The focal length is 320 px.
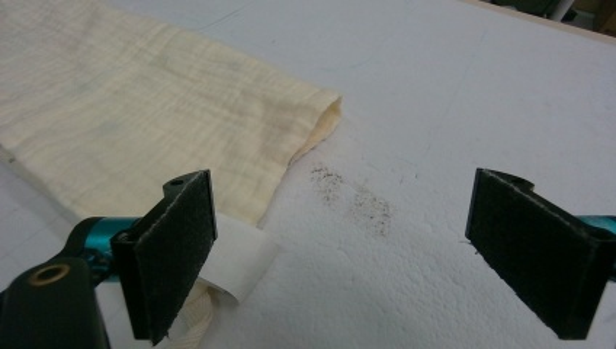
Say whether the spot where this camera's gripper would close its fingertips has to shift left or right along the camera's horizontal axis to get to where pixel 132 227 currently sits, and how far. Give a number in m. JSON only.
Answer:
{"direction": "left", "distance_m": 0.047}

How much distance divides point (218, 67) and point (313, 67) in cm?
7.0

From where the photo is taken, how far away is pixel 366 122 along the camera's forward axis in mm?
202

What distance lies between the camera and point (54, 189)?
0.517 ft

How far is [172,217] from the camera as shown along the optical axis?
7.6cm

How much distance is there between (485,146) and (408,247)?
0.308 ft

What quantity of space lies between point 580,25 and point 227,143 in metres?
2.346

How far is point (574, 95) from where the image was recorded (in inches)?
9.25

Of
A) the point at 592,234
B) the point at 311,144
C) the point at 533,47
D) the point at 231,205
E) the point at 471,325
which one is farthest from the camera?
the point at 533,47

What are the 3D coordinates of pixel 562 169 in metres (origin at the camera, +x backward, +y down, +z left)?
(-0.187, -0.003, -0.152)

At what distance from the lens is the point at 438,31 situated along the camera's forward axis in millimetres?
285

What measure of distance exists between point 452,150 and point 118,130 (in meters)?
0.200

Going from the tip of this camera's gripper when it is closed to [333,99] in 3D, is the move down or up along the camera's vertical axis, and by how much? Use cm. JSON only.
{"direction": "up", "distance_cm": 4.8}

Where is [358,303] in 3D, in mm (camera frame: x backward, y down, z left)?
(-131, 54, -21)

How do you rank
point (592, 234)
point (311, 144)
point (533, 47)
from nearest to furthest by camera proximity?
point (592, 234) < point (311, 144) < point (533, 47)

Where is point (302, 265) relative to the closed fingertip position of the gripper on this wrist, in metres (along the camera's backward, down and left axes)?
(-0.028, 0.034, 0.011)

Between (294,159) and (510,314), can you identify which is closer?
(510,314)

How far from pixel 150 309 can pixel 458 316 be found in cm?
12.0

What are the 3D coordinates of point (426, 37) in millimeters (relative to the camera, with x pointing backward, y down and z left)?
(-277, -121, -105)

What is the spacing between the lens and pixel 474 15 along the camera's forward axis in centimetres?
31.1

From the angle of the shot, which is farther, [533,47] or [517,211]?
[533,47]

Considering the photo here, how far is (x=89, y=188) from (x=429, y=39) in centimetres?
27.5

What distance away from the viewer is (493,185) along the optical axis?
3.39 inches

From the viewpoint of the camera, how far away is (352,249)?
14.7cm

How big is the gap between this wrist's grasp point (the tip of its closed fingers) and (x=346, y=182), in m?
0.060

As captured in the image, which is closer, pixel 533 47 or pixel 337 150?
pixel 337 150

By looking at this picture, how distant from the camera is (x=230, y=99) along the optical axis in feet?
0.647
